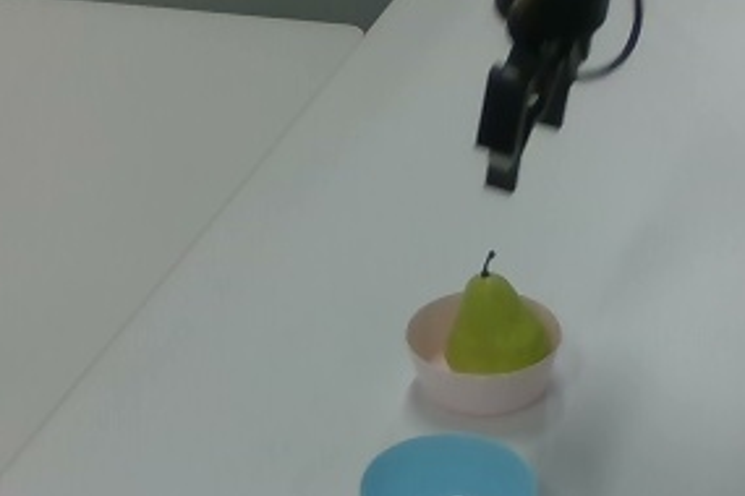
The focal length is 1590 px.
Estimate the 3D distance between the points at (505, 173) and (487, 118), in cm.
5.2
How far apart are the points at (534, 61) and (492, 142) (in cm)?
5.8
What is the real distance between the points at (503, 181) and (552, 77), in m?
0.08
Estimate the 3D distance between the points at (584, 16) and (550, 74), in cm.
5.0
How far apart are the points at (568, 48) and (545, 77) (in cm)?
3.2
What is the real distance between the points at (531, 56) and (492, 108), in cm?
4.2
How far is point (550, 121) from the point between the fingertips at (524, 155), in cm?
4.4
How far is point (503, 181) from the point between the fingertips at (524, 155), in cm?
5.9
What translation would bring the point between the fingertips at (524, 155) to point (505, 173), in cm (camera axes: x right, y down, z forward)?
-1.9, 2.0, -5.4
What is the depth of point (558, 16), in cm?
99.9
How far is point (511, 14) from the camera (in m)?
1.01
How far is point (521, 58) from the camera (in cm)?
102.5
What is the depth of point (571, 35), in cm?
100.9
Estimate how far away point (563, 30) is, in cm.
100.5
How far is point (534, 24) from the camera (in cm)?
100.6
